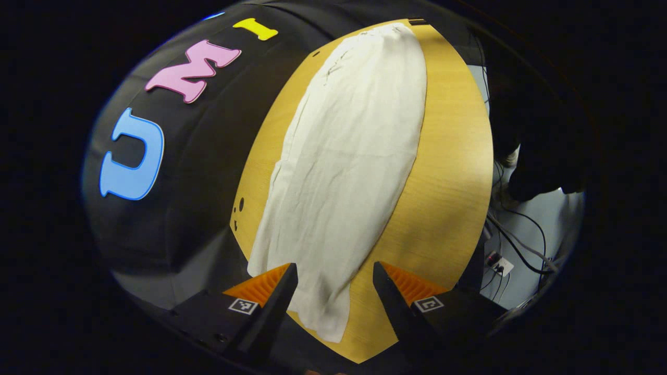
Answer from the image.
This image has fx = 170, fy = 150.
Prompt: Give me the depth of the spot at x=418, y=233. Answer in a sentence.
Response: The estimated depth of the spot at x=418, y=233 from the camera is 14.7 cm.

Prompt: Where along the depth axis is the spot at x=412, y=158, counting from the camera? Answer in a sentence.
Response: The camera is separated from the spot at x=412, y=158 by 16.7 cm.

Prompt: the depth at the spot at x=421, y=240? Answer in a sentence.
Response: The camera sees the spot at x=421, y=240 at a depth of 14.3 cm.

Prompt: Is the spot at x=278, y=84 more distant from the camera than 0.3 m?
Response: Yes

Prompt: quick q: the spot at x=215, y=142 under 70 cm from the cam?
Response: Yes

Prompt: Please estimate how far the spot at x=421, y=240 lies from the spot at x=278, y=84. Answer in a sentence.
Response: As the crow flies, the spot at x=421, y=240 to the spot at x=278, y=84 is 82.7 cm.

